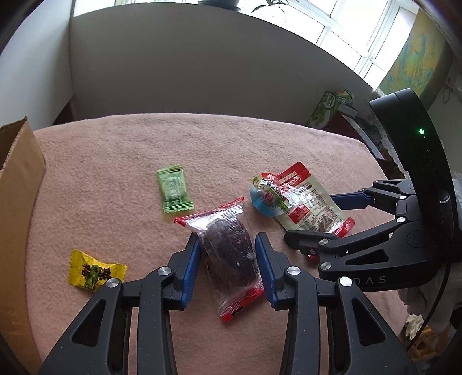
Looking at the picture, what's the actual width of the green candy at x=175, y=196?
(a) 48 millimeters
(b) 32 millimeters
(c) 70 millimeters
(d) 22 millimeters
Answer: (d)
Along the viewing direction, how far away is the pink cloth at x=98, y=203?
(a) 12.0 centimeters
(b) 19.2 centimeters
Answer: (a)
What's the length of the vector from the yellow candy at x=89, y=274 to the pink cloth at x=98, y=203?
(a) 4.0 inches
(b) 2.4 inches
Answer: (b)
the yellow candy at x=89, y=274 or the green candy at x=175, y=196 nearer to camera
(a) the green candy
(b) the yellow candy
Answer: (b)
